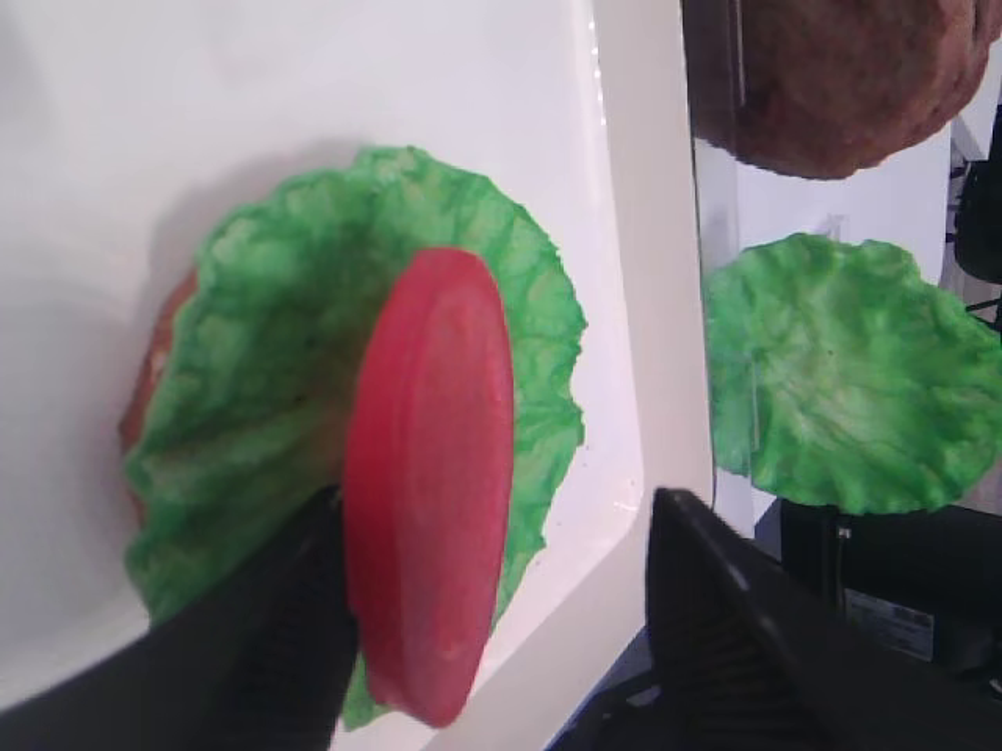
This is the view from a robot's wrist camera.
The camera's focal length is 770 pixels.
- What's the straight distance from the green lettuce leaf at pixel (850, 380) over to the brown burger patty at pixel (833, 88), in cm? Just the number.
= 11.9
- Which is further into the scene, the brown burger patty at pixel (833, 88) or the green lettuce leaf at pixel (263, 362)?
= brown burger patty
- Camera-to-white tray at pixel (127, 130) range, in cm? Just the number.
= 13.2
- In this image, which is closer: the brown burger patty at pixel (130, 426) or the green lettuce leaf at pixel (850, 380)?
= brown burger patty
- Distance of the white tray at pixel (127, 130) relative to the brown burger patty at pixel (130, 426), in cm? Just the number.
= 5.0
